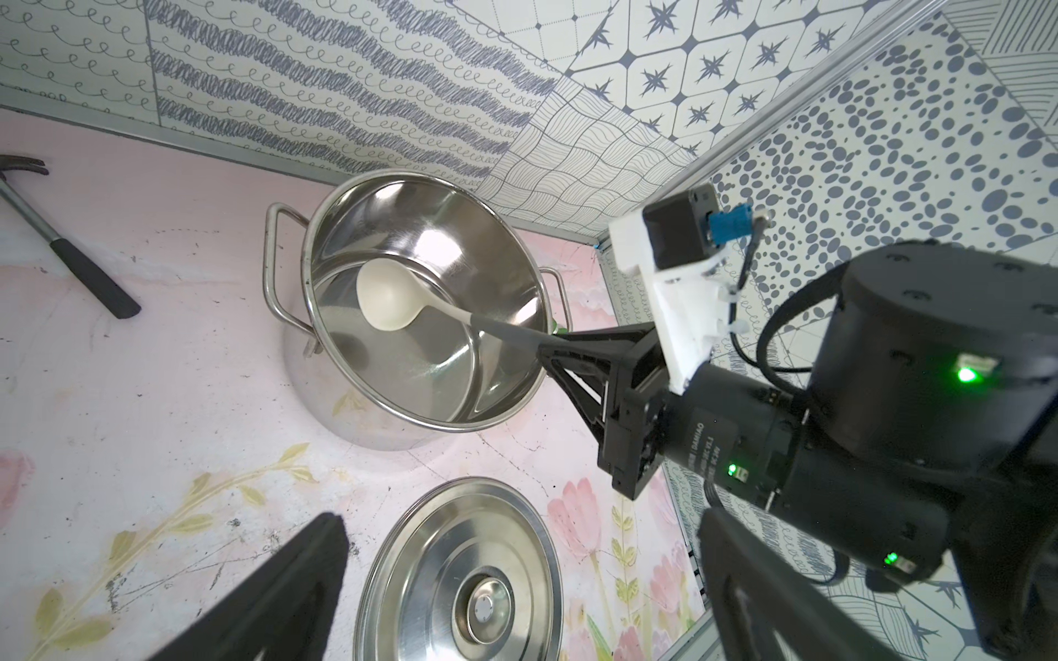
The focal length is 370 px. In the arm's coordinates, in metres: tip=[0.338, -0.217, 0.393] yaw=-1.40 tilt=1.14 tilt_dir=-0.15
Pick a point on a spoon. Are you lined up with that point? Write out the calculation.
Spoon: at (394, 297)
Spot straight below the gripper: (299, 562)
Offset right in the image ≈ 0.012 m
Offset up in the image ≈ 0.234 m
Image right, in the arm's axes = (cos(yaw), sin(yaw)) = (cos(-1.40), sin(-1.40)) = (0.170, -0.985)
Image up, in the arm's axes = (-sin(yaw), cos(yaw)) = (0.985, 0.170)
Move = offset right · image right + offset up · image up = 0.012 · (0.170, -0.985) + 0.234 · (0.985, 0.170) = (0.233, 0.028) m
Goal = tip + move = (0.338, -0.217) + (0.233, 0.028) = (0.571, -0.189) m
Length of the move = √(0.233² + 0.028²) = 0.235 m
Lined up (within 0.02 m)? 0.235 ≥ 0.02, so no
